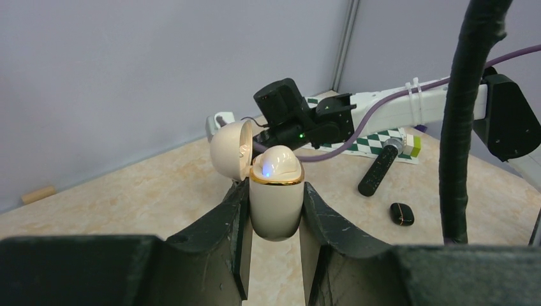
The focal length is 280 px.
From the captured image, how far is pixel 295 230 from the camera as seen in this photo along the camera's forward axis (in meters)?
0.114

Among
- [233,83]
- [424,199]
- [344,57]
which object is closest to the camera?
[424,199]

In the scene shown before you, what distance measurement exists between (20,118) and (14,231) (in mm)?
199

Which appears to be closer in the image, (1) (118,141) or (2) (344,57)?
(1) (118,141)

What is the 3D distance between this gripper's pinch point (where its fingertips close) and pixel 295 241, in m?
0.395

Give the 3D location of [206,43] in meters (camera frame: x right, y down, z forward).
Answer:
(-0.165, -0.265, 0.662)

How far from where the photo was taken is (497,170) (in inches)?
29.76

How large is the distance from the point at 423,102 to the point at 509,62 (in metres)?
0.545

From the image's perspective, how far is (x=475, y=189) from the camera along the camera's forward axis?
68.1 centimetres

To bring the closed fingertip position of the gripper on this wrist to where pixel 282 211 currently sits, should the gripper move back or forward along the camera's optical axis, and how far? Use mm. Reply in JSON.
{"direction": "back", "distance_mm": 43}

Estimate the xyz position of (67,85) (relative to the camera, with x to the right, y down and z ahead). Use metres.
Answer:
(-0.387, -0.126, 0.508)

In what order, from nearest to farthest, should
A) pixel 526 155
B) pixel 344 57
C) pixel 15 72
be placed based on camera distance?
pixel 526 155
pixel 15 72
pixel 344 57

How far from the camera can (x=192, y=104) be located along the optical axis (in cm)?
71.6

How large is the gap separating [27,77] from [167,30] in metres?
0.264

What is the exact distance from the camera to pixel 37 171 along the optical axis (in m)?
0.542

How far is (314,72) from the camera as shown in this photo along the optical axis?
39.91 inches

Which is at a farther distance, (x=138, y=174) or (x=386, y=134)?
(x=386, y=134)

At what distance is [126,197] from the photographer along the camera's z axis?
0.563m

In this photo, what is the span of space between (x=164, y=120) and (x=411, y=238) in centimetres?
61.6

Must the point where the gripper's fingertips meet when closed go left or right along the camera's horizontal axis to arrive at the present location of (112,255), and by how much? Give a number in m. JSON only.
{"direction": "left", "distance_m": 0.019}

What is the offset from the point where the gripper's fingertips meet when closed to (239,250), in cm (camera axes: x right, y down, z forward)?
(-1.1, 1.2, -6.1)

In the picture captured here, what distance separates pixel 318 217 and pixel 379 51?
101.2cm

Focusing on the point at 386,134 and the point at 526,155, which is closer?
the point at 526,155

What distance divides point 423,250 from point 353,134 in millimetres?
421

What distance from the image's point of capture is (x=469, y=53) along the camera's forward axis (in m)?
0.069

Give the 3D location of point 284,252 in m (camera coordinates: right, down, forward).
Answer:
(0.018, 0.179, 0.494)

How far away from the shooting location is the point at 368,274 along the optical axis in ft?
0.136
